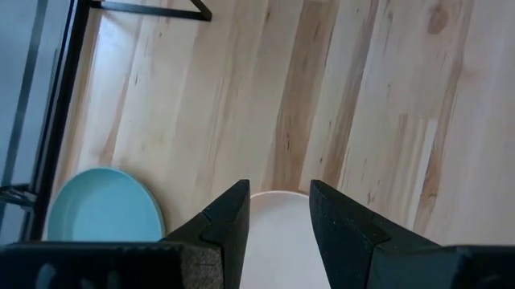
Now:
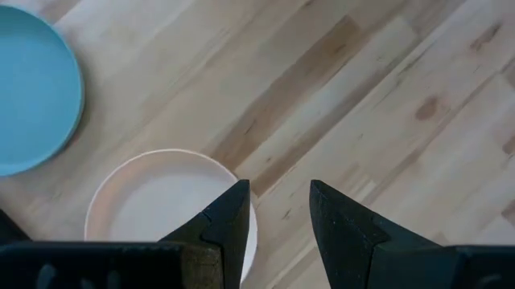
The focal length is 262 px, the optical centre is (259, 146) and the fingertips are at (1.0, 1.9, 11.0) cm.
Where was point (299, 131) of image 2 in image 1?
[331, 118]
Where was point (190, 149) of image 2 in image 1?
[253, 193]
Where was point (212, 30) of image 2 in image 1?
[211, 90]
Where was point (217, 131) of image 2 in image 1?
[264, 164]
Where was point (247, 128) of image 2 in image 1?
[286, 144]
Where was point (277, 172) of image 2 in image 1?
[336, 166]
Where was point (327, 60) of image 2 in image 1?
[314, 48]
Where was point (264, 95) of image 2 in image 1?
[281, 109]
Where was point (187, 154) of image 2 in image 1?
[254, 199]
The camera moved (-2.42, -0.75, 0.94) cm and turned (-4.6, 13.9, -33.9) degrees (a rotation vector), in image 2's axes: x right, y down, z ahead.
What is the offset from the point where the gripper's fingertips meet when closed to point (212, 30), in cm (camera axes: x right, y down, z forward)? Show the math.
Same point in image 1: (211, 90)
Lens distortion: small
Without the rotation = (211, 90) rotated by (4.6, -13.9, 33.9) degrees = (194, 26)
Parallax in x = 194 − 212 = -18 px
Pixels from centre = 194 − 259 = -65 px
Depth = (focal length × move right − pixels from centre × move ahead) ÷ parallax = (262 × (-2.42) − (-65) × 0.94) ÷ (-18) = (-634.04 − (-61.1)) ÷ (-18) = -572.94 ÷ (-18) = 31.8 cm
Right of the camera = (x − centre x) × depth ÷ focal length = (212 − 259) × 31.8 ÷ 262 = -5.7 cm
Down from the camera = (y − centre y) × depth ÷ focal length = (30 − 146) × 31.8 ÷ 262 = -14.1 cm
From the fingertips = (right, down, depth) − fingertips = (-5.7, -14.1, 31.8) − (1.0, 1.9, 11.0) = (-6.7, -16.0, 20.8) cm
Would closing now pinch that exact spot? no
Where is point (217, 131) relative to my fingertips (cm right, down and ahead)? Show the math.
Same point in image 1: (264, 164)
Lens distortion: small
Without the rotation = (264, 164) rotated by (4.6, -13.9, 33.9) degrees = (198, 125)
Parallax in x = 198 − 217 = -19 px
Pixels from centre = 198 − 259 = -61 px
Depth = (focal length × move right − pixels from centre × move ahead) ÷ parallax = (262 × (-2.42) − (-61) × 0.94) ÷ (-19) = (-634.04 − (-57.34)) ÷ (-19) = -576.7 ÷ (-19) = 30.4 cm
Right of the camera = (x − centre x) × depth ÷ focal length = (217 − 259) × 30.4 ÷ 262 = -4.9 cm
Down from the camera = (y − centre y) × depth ÷ focal length = (131 − 146) × 30.4 ÷ 262 = -1.7 cm
From the fingertips = (right, down, depth) − fingertips = (-4.9, -1.7, 30.4) − (1.0, 1.9, 11.0) = (-5.9, -3.6, 19.4) cm
Would closing now pinch that exact spot? no
